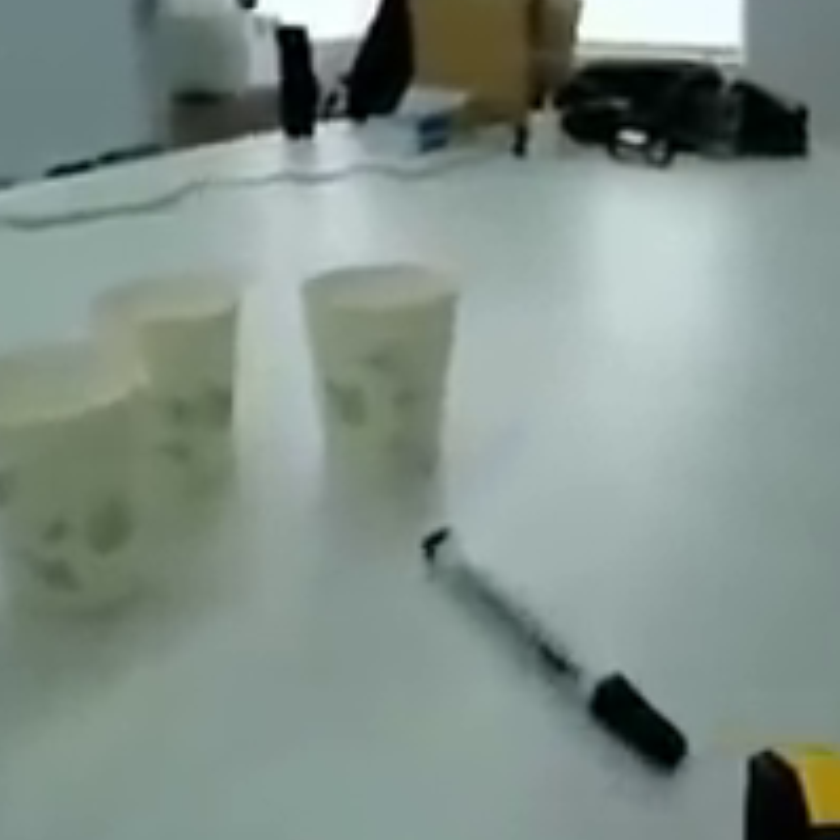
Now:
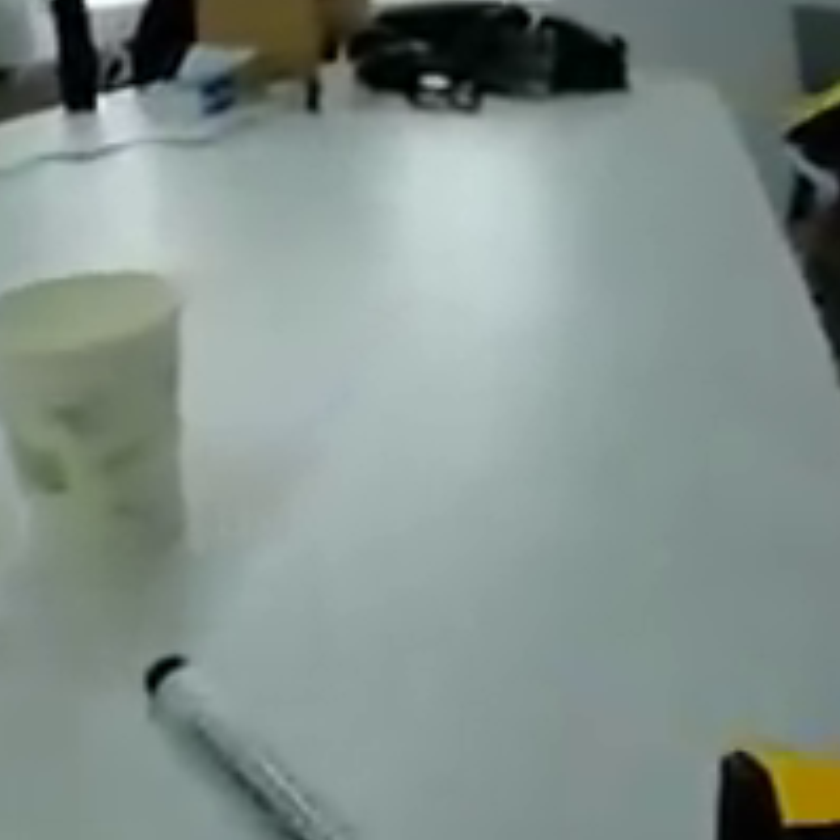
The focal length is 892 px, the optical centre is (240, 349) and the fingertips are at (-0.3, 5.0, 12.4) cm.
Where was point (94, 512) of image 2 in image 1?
[377, 443]
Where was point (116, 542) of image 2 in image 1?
[388, 467]
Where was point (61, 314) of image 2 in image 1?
[370, 286]
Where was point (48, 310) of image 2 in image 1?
[360, 283]
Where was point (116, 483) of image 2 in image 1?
[402, 416]
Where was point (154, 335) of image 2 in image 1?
[443, 307]
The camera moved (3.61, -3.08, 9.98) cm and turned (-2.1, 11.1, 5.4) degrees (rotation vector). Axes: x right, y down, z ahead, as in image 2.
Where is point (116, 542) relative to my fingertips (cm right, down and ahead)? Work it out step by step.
Match in image 1: (388, 467)
Lens distortion: small
With the camera's turn undone = (388, 467) rotated by (2.1, -11.1, -5.4) degrees = (223, 426)
Shift in y = 426 - 542 = -116 px
Pixels from centre = 426 - 349 = 77 px
Depth = (focal length · move down - pixels from centre · move ahead) / shift = (892 · (-3.08) - 77 · 9.98) / (-116) = (-2747.36 - 768.46) / (-116) = -3515.82 / (-116) = 30.3 cm
Right of the camera ≈ -4.3 cm
Down from the camera ≈ 6.7 cm
From the fingertips = (right, down, depth) - fingertips = (-4.3, 6.7, 30.3) - (-0.3, 5.0, 12.4) = (-4.0, 1.7, 17.9) cm
Would the fingertips close on that exact spot? no
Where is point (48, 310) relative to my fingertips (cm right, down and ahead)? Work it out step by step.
Match in image 1: (360, 283)
Lens distortion: small
With the camera's turn undone = (360, 283) rotated by (2.1, -11.1, -5.4) degrees = (178, 248)
Shift in x = 178 - 48 = 130 px
Pixels from centre = 178 - 240 = -62 px
Depth = (focal length · move right - pixels from centre · move ahead) / shift = (892 · 3.61 - (-62) · 9.98) / 130 = (3220.12 - (-618.76)) / 130 = 3838.88 / 130 = 29.5 cm
Right of the camera = (x - centre x) · depth / focal length = (48 - 240) · 29.5 / 892 = -6.3 cm
Down from the camera = (y - centre y) · depth / focal length = (310 - 349) · 29.5 / 892 = -1.3 cm
From the fingertips = (right, down, depth) - fingertips = (-6.3, -1.3, 29.5) - (-0.3, 5.0, 12.4) = (-6.0, -6.3, 17.1) cm
Would the fingertips close on that exact spot? no
